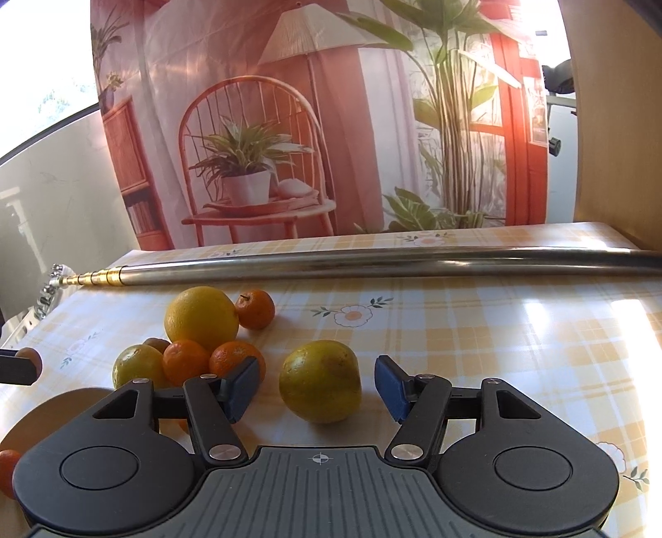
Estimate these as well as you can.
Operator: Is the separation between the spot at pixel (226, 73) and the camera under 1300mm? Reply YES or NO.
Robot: YES
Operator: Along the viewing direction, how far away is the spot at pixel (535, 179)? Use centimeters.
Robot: approximately 51.1cm
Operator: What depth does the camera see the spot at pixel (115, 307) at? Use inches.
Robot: approximately 13.8in
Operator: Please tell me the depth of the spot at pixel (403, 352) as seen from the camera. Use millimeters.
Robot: approximately 208mm
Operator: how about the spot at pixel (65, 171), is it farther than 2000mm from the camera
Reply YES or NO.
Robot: NO
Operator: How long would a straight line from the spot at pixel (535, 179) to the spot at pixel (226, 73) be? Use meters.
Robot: approximately 0.742m
